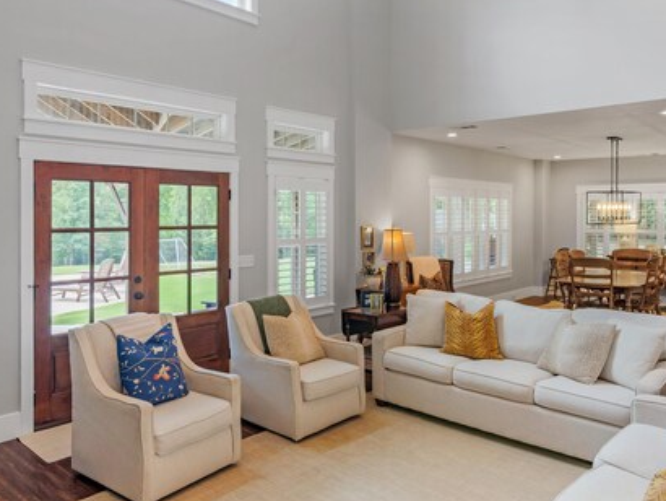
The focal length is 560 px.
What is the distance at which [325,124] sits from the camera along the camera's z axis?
20.5 feet

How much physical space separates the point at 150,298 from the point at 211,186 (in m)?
1.18

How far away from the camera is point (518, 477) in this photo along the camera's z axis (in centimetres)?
364

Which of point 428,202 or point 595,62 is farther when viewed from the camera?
point 428,202

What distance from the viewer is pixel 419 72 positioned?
681cm

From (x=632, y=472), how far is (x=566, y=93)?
13.8 feet

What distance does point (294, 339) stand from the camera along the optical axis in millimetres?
4305

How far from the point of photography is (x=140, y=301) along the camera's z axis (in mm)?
4552

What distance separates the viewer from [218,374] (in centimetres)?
358

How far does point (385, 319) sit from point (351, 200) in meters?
1.61

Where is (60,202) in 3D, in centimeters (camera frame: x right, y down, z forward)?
(-205, -36, 398)

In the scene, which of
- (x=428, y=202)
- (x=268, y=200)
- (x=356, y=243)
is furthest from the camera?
(x=428, y=202)

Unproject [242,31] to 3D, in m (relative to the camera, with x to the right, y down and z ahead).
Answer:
(-0.88, -2.13, 5.26)

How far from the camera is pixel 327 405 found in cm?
416

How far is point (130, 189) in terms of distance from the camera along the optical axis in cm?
441

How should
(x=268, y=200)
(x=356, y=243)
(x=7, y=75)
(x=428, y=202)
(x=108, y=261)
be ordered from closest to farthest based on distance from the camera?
(x=7, y=75) < (x=108, y=261) < (x=268, y=200) < (x=356, y=243) < (x=428, y=202)

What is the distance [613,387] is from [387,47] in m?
4.74

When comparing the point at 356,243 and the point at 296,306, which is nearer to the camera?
the point at 296,306

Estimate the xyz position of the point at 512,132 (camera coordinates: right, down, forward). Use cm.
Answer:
(224, -151, 736)

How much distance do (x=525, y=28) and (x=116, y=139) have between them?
4374 millimetres

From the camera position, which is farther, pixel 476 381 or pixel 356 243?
pixel 356 243

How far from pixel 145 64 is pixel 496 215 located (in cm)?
701

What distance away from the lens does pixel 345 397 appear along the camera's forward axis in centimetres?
432
